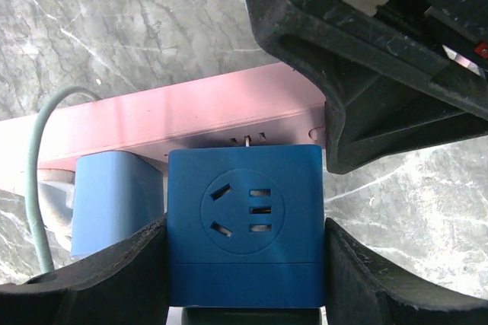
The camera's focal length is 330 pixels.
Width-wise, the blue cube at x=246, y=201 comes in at 5.7 cm.
